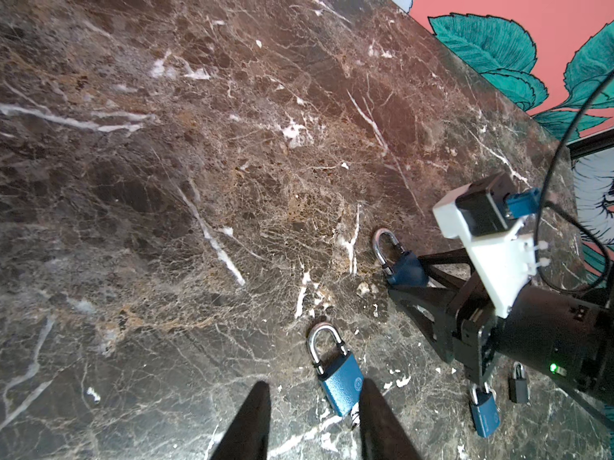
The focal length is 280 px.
Query: After a 40 centimeters push forward along its pointing axis, is the end effector still shy of the black padlock @ <519, 382>? Yes or no?
Result: No
Query: What's the left-right separation from the fingertips to the black padlock @ <519, 382>, in centimeters? A rough figure will do. Tell me briefly.
Result: It's 29 centimeters to the right.
Query: Tell me the along-axis distance from the gripper's tips to the blue padlock @ <405, 273>. (in centimeters) A rough figure will do. Tell me briefly.
Result: Around 19 centimeters to go.
Query: Quick one: is the blue padlock @ <405, 273> leftward of the tool tip? Yes or no?
Result: No
